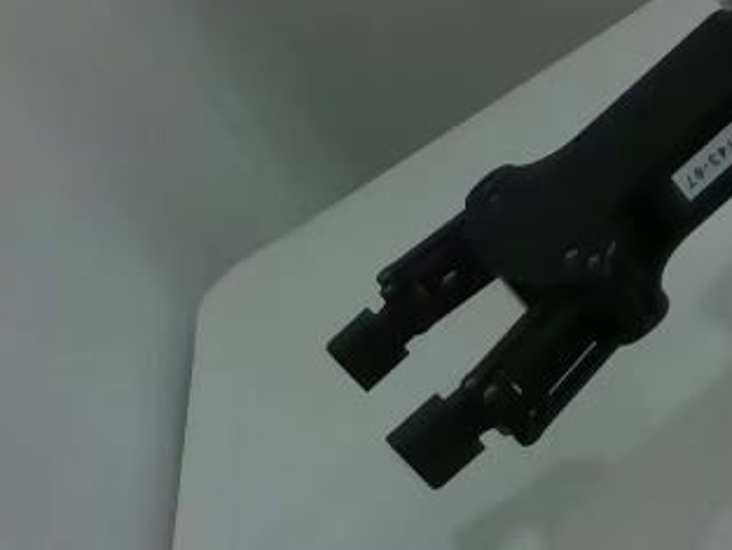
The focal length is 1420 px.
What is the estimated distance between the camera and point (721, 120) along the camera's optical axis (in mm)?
343

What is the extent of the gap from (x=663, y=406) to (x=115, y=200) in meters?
0.352

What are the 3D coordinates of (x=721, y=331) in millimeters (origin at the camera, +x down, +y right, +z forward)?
(19, 119, 482)

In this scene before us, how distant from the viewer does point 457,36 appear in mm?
1082

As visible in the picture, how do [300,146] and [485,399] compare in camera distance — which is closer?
[485,399]

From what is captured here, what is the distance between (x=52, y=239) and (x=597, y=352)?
1.245 feet

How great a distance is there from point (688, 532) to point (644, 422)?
5.4 centimetres

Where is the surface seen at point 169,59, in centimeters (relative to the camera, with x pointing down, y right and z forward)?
(-13.0, -11.9, 87.0)

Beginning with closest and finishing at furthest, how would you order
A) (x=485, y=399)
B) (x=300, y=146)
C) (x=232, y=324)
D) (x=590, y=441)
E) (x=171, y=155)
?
1. (x=485, y=399)
2. (x=590, y=441)
3. (x=232, y=324)
4. (x=171, y=155)
5. (x=300, y=146)

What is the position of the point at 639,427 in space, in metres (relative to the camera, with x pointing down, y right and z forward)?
(0.050, 0.090, 0.470)

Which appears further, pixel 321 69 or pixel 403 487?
pixel 321 69

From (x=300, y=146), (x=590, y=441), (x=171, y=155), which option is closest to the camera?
(x=590, y=441)

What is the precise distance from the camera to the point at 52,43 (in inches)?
29.36

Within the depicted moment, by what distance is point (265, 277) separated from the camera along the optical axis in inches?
27.97

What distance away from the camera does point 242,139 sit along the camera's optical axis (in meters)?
0.917

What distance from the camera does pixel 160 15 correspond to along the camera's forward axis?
887mm

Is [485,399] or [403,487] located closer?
[485,399]

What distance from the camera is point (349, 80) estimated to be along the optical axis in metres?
1.089

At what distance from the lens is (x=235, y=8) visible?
3.348 ft

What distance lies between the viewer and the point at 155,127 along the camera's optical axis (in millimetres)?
811

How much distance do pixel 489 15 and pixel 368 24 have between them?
9.1cm

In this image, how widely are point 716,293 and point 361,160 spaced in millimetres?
634

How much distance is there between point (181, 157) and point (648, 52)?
29.3cm
